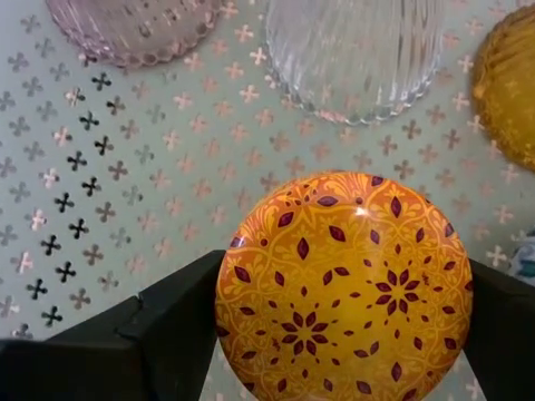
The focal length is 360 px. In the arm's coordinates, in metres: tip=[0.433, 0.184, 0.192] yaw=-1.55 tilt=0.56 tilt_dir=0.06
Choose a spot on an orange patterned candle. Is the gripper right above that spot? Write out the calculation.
Orange patterned candle: at (346, 283)
Spot straight below the gripper: (336, 265)
Error right in the image ≈ 0.000 m
Error up in the image ≈ -0.006 m
Image right, in the arm's axes = (cos(yaw), sin(yaw)) = (cos(-1.55), sin(-1.55)) = (0.021, -1.000)
Image up, in the arm's axes = (-sin(yaw), cos(yaw)) = (1.000, 0.021)
Move = error right · image right + error up · image up = 0.000 · (0.021, -1.000) + (-0.006) · (1.000, 0.021) = (-0.006, 0.000) m
Target = tip + move = (0.433, 0.184) + (-0.006, 0.000) = (0.427, 0.184) m
Length of the move = √((-0.006)² + 0.000²) = 0.006 m
Lined up (within 0.02 m)? 0.006 < 0.02, so yes
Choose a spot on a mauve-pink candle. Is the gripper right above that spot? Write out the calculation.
Mauve-pink candle: at (134, 26)
Spot straight below the gripper: (336, 265)
Error right in the image ≈ -0.071 m
Error up in the image ≈ 0.085 m
Image right, in the arm's axes = (cos(yaw), sin(yaw)) = (cos(-1.55), sin(-1.55)) = (0.021, -1.000)
Image up, in the arm's axes = (-sin(yaw), cos(yaw)) = (1.000, 0.021)
Move = error right · image right + error up · image up = -0.071 · (0.021, -1.000) + 0.085 · (1.000, 0.021) = (0.084, 0.073) m
Target = tip + move = (0.433, 0.184) + (0.084, 0.073) = (0.517, 0.257) m
Length of the move = √(0.084² + 0.073²) = 0.111 m
Lined up (within 0.02 m)? 0.111 ≥ 0.02, so no
